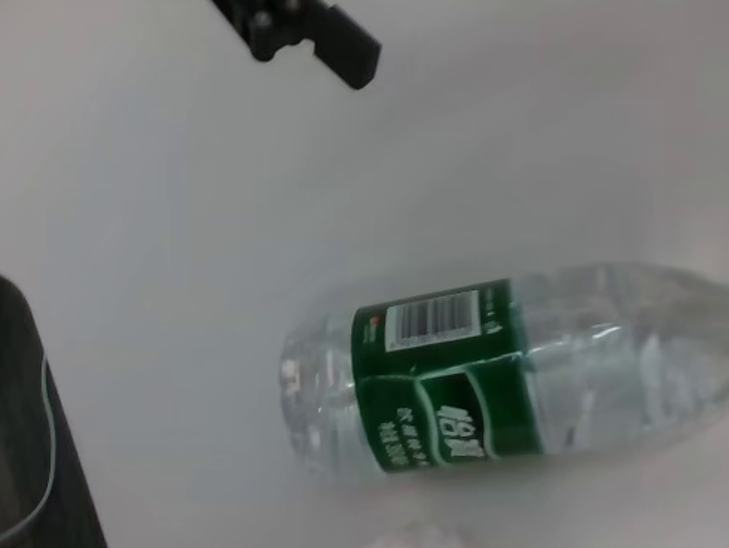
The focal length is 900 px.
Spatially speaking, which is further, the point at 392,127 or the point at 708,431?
the point at 392,127

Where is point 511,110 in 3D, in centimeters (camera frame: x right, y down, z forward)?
(6.2, -6.9, 38.5)

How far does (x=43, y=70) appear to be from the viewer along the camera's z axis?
0.486m

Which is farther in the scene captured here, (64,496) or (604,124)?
(64,496)

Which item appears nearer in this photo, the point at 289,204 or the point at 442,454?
the point at 442,454

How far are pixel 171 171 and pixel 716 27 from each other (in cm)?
24.7

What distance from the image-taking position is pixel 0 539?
3.476 ft

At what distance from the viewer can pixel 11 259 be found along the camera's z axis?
1.440ft

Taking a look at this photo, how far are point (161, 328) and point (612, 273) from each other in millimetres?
197

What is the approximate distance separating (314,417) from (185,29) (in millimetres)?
244

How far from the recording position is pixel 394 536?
324 millimetres

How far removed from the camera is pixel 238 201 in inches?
16.14

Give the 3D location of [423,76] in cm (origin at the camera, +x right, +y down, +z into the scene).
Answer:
(2.6, -8.9, 40.7)

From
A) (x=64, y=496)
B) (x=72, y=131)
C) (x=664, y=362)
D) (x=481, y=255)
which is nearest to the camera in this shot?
(x=664, y=362)

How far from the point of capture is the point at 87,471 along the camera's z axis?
0.379 meters

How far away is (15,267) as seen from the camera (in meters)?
0.436

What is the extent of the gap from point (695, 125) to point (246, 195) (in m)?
0.192

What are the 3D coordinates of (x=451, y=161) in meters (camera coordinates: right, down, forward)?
(0.037, -0.048, 0.383)

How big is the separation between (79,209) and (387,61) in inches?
6.46

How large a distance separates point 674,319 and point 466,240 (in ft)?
0.328

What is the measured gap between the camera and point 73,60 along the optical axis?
48.2 cm

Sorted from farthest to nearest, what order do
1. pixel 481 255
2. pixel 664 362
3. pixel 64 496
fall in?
pixel 64 496
pixel 481 255
pixel 664 362

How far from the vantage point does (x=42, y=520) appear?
105.8cm
